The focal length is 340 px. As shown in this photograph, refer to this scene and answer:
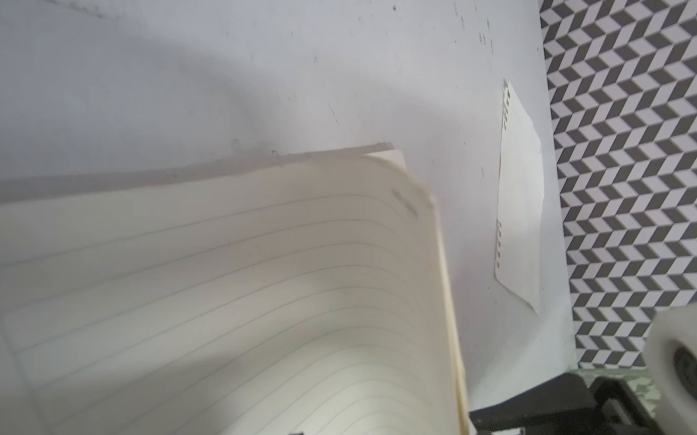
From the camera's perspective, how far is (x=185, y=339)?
9.7 centimetres

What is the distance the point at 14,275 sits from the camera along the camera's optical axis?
0.240ft

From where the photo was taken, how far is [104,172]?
3.49 inches

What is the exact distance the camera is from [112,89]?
9.4 centimetres

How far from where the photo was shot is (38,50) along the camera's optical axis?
8.4cm

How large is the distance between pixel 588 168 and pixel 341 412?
0.657 metres

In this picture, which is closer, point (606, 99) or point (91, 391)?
point (91, 391)

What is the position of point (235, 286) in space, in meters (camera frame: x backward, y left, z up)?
(-0.111, 0.036, -0.021)

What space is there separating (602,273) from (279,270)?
27.31 inches

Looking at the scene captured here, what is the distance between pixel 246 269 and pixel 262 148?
0.136 feet

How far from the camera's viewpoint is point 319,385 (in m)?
0.133

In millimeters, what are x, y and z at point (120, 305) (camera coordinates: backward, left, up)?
(-86, 57, -21)

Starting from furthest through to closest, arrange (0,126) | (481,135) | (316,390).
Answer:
(481,135) > (316,390) > (0,126)

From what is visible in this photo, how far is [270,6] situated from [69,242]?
0.347 ft

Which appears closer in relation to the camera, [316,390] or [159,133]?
[159,133]

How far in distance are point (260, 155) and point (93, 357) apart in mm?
74

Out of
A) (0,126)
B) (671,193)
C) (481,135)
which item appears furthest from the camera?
(671,193)

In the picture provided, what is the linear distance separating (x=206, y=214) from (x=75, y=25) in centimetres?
5.2

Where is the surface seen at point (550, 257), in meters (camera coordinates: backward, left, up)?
(-0.482, -0.296, -0.056)

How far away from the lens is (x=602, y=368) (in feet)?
2.002

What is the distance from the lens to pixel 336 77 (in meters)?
0.164

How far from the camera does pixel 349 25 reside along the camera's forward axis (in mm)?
176

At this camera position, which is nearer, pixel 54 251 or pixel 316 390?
pixel 54 251
